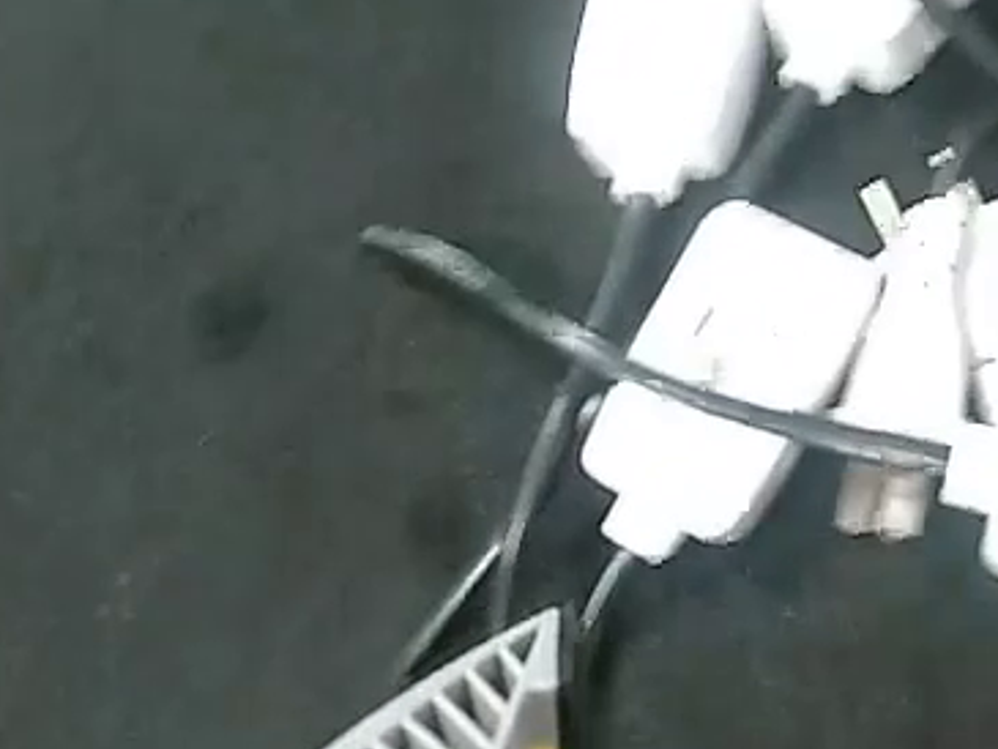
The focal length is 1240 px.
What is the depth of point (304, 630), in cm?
22.8
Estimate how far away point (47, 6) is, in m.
0.30
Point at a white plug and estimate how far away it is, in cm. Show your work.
Pixel: (671, 42)
Edges: (579, 37), (764, 56)
Size in pixels = √((764 − 579)² + (56 − 37)²) = 186 px
True size ≈ 3.4 cm
Distance = focal length × true size / size in pixels = 1240 × 3.4 / 186 = 22.7 cm
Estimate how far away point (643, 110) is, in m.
0.22
